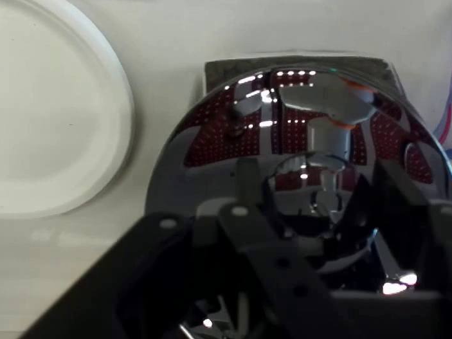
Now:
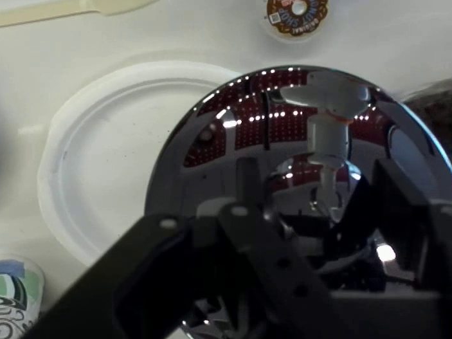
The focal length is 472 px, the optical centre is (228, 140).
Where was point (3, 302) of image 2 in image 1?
out of view
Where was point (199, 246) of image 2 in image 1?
on the gripper
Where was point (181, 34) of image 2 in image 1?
out of view
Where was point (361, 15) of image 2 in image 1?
out of view
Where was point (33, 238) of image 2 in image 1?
out of view
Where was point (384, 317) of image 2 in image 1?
on the gripper
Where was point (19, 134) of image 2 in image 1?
out of view
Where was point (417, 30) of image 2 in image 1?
[258, 0]
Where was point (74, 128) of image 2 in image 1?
out of view
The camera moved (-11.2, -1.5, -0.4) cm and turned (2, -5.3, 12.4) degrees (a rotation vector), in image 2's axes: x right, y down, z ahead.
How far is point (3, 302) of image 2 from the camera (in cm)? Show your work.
In image 1: out of view, so can't triangulate
Depth by eye ≈ 37.7 cm
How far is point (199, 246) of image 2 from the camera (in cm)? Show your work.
In image 1: it moves with the camera, so can't triangulate
Depth by eye ≈ 11.8 cm
